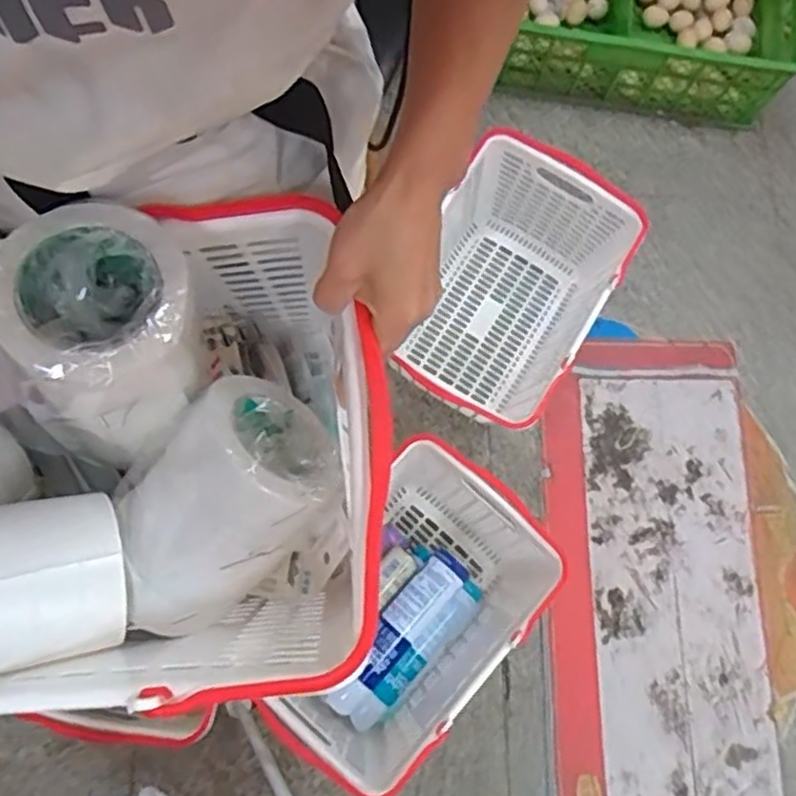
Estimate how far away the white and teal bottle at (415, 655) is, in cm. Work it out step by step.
Endpoints: (476, 585), (353, 725)
Real span: about 29.5 cm
Span in pixels = sqrt((476 - 353)^2 + (725 - 585)^2) = 186 px
Focal length: about 730 px
Depth = focal length * real span / span in pixels = 730 * 29.5 / 186 = 115.8 cm
